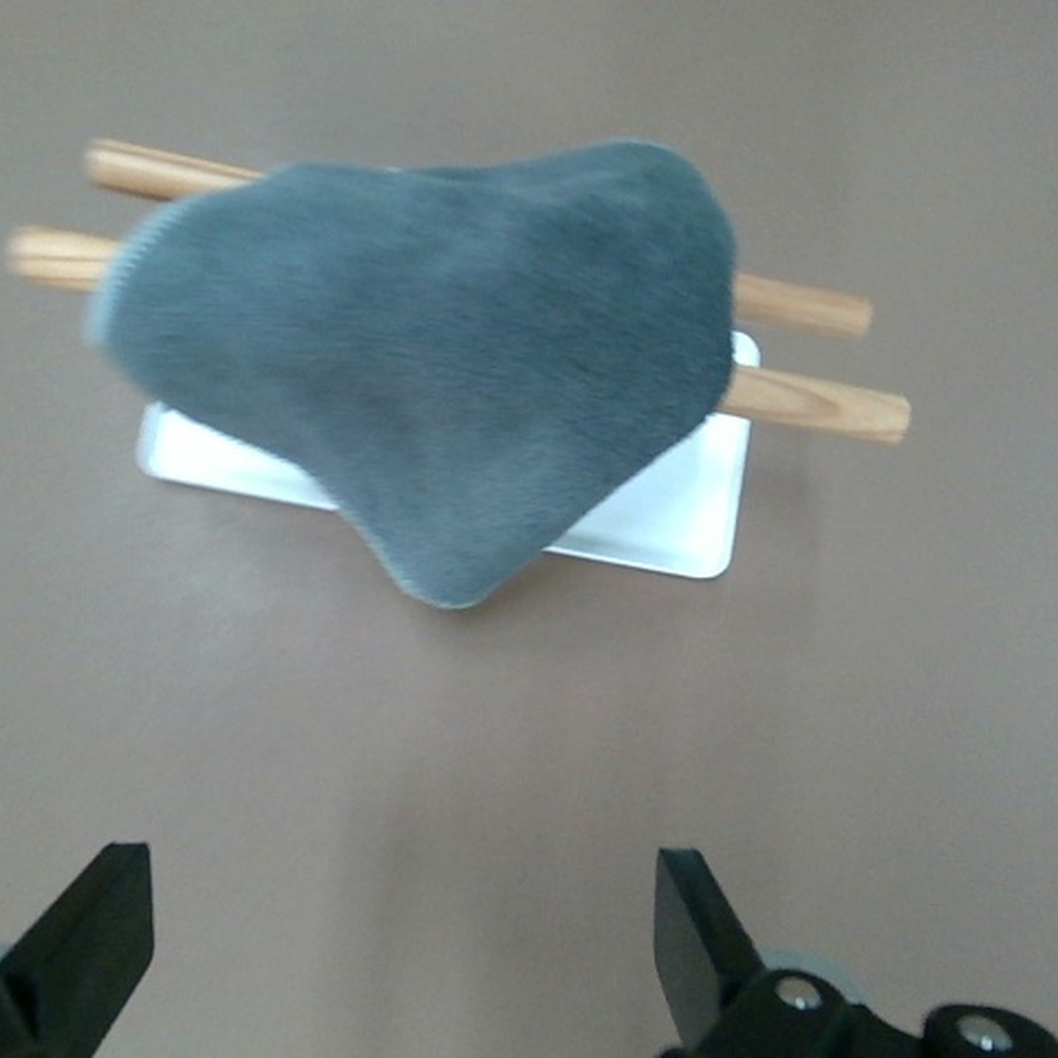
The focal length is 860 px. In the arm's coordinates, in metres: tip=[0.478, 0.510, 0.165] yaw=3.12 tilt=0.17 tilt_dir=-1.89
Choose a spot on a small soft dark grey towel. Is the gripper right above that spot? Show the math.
Small soft dark grey towel: pixel (470, 347)
Where the gripper would land: (414, 731)
Gap right in the image: about 0.015 m
Gap up in the image: about 0.103 m
Image right, in the arm's axes = (cos(yaw), sin(yaw)) = (cos(3.12), sin(3.12)) = (-1.000, 0.022)
Image up, in the arm's axes = (-sin(yaw), cos(yaw)) = (-0.022, -1.000)
Move = gap right * image right + gap up * image up = 0.015 * (-1.000, 0.022) + 0.103 * (-0.022, -1.000) = (-0.017, -0.103) m
Goal = tip + move = (0.478, 0.510) + (-0.017, -0.103) = (0.461, 0.407) m
Distance to move = sqrt((-0.017)^2 + (-0.103)^2) = 0.104 m
Lined up (within 0.02 m)? 0.104 >= 0.02, so no
